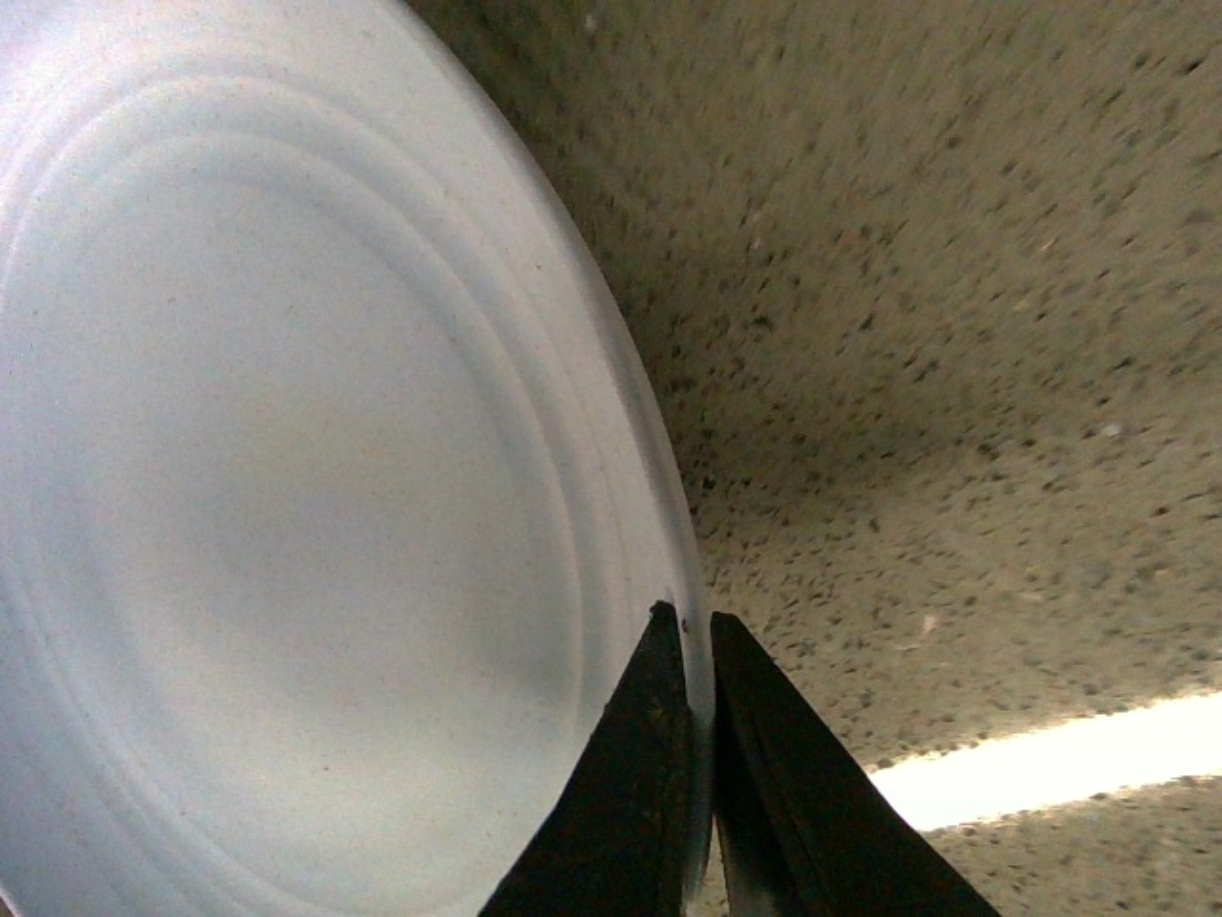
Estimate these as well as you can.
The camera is 157 mm above the counter.
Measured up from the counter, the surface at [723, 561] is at 0 mm.
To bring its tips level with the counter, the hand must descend 62 mm.
